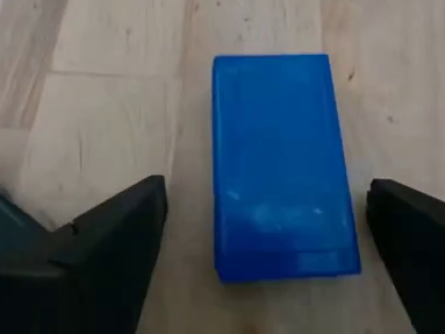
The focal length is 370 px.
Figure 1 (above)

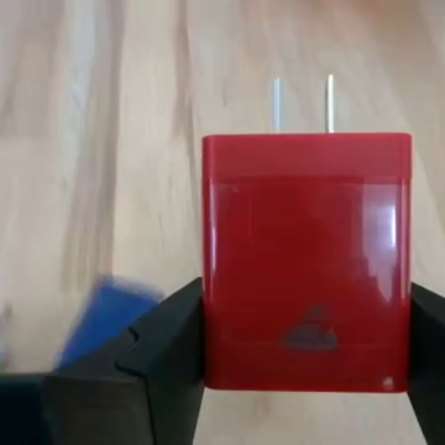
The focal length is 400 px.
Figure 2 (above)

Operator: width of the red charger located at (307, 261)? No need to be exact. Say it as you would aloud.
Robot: Four centimetres
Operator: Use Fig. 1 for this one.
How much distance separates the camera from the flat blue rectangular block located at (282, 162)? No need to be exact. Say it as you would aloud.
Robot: Ten centimetres
